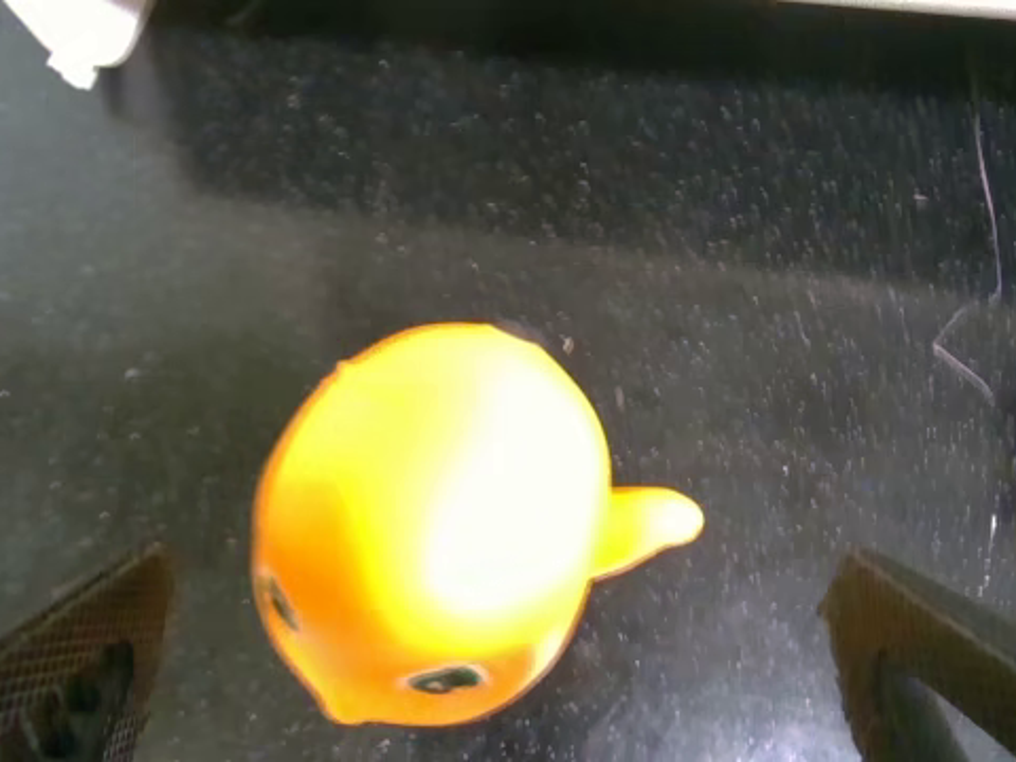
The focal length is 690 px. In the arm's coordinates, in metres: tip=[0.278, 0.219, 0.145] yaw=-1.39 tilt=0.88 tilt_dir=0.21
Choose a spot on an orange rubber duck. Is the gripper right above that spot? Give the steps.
Orange rubber duck: pixel (434, 521)
Going straight down, the gripper lands at: (460, 637)
Offset right in the picture ≈ -0.003 m
Offset up in the picture ≈ 0.015 m
Picture right, in the arm's axes = (cos(yaw), sin(yaw)) = (cos(-1.39), sin(-1.39)) = (0.180, -0.984)
Picture up, in the arm's axes = (-sin(yaw), cos(yaw)) = (0.984, 0.180)
Move = offset right * picture right + offset up * picture up = -0.003 * (0.180, -0.984) + 0.015 * (0.984, 0.180) = (0.014, 0.006) m
New position = tip + move = (0.278, 0.219) + (0.014, 0.006) = (0.292, 0.225) m
Distance to move = sqrt(0.014^2 + 0.006^2) = 0.015 m
Lined up (within 0.02 m)? 0.015 < 0.02, so yes
